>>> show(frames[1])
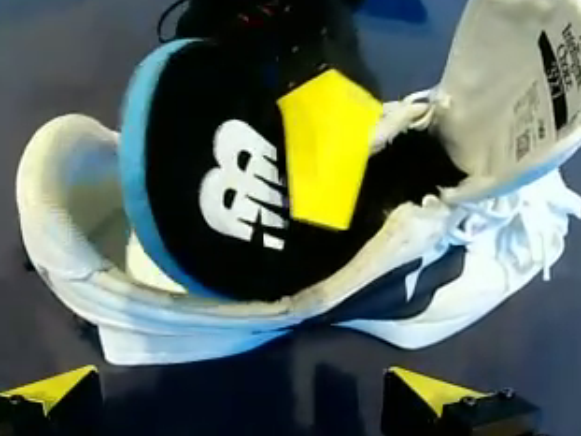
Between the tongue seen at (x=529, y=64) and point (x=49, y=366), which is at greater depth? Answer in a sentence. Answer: Point (x=49, y=366) lies farther out.
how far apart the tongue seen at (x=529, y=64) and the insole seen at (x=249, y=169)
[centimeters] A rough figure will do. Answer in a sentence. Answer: It's about 9 cm.
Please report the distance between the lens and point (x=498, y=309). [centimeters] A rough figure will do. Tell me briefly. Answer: 22 cm, roughly.
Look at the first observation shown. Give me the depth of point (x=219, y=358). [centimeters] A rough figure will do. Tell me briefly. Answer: Depth: 18 cm.
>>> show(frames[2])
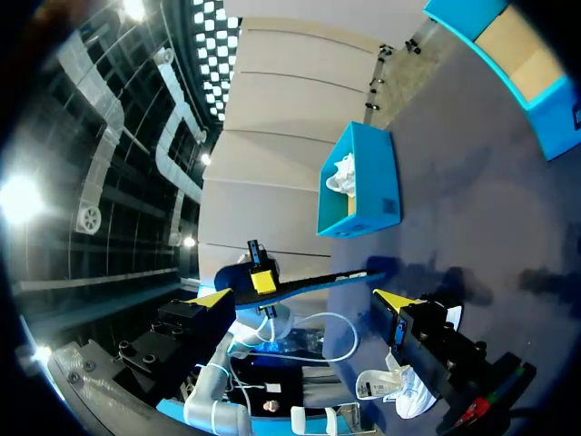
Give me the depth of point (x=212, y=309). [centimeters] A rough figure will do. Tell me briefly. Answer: About 8 cm from the camera.
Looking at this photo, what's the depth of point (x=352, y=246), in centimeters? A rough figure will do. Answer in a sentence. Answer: Its depth is about 76 cm.
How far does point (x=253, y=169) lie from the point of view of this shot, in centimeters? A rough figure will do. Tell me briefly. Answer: 190 cm or so.
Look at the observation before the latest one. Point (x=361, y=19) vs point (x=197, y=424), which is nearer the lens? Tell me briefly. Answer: Closer: point (x=197, y=424)
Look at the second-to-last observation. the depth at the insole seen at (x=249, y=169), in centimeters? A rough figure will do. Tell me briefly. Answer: 10 cm or so.
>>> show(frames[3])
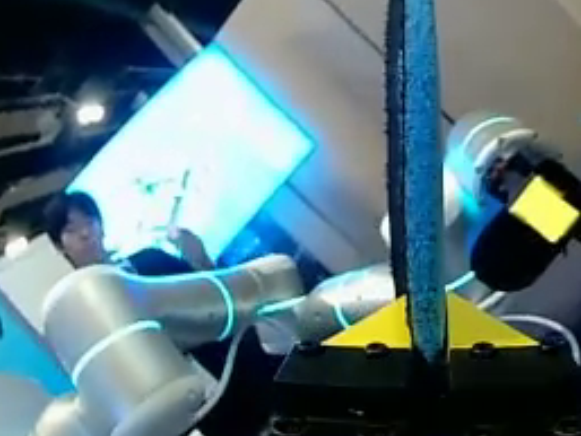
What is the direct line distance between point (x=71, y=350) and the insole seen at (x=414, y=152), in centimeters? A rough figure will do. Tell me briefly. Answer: 46 cm
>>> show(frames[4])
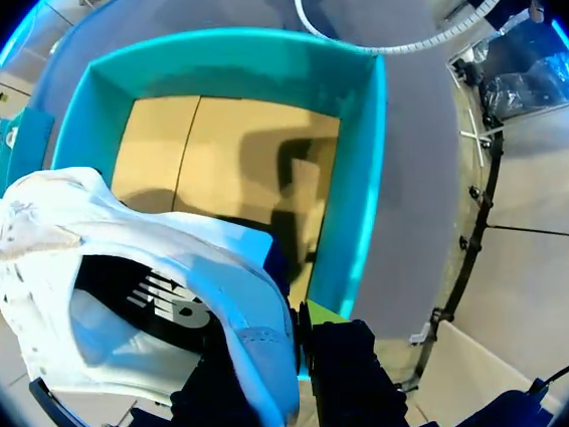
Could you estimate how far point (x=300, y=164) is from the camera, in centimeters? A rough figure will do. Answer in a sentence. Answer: The depth is 28 cm.
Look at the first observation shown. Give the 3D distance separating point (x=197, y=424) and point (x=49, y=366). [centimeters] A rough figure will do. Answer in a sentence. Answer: I get 8 cm.
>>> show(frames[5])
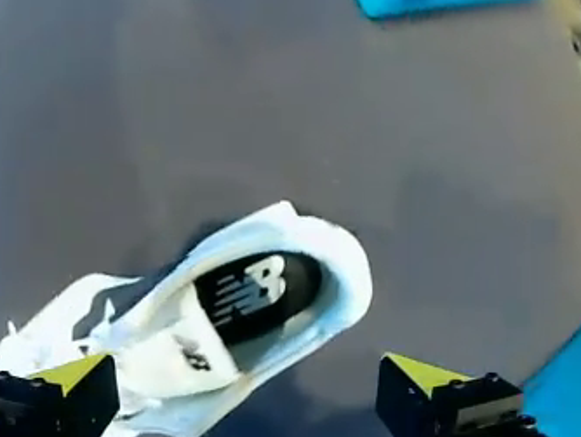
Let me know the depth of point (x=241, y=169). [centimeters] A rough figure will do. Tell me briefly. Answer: 27 cm or so.
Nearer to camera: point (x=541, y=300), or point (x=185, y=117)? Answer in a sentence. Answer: Point (x=185, y=117) is closer.
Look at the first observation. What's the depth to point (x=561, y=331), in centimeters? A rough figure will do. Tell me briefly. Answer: Close to 22 cm.
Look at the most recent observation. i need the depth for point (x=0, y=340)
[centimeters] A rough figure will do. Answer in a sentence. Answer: Point (x=0, y=340) sits about 22 cm away.
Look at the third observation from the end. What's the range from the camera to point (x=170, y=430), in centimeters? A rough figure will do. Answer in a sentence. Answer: The camera is 45 cm from point (x=170, y=430).
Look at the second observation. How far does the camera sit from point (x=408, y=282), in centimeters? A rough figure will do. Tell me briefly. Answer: Somewhere near 40 cm.
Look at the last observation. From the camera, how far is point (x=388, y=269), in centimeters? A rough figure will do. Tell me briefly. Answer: About 29 cm.
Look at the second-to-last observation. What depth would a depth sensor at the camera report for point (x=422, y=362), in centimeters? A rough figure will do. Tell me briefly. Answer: 106 cm, roughly.
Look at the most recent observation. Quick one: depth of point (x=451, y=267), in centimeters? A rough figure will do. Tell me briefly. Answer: About 30 cm from the camera.
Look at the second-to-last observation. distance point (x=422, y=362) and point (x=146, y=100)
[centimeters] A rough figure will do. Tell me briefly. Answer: Best guess: 202 cm.
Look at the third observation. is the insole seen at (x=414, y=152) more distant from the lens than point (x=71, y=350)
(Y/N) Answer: N
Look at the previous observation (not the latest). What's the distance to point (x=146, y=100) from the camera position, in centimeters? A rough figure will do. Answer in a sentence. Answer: I'd estimate 28 cm.
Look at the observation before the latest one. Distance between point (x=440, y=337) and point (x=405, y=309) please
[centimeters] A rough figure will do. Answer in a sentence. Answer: My estimate is 118 cm.
